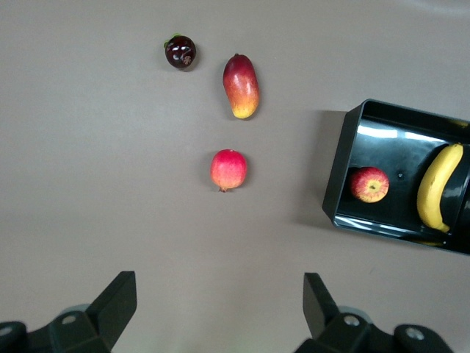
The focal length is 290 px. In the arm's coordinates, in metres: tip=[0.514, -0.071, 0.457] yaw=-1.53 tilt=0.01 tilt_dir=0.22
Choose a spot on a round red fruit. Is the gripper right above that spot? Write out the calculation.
Round red fruit: at (229, 169)
Spot straight below the gripper: (233, 191)
Error right in the picture ≈ -0.006 m
Error up in the picture ≈ 0.050 m
Picture right, in the arm's axes = (cos(yaw), sin(yaw)) = (cos(-1.53), sin(-1.53)) = (0.041, -0.999)
Picture up, in the arm's axes = (-sin(yaw), cos(yaw)) = (0.999, 0.041)
Move = error right × picture right + error up × picture up = -0.006 × (0.041, -0.999) + 0.050 × (0.999, 0.041) = (0.050, 0.008) m
Goal = tip + move = (0.514, -0.071) + (0.050, 0.008) = (0.564, -0.063) m
Length of the move = √(0.050² + 0.008²) = 0.051 m
Lined up (within 0.02 m)? 0.051 ≥ 0.02, so no
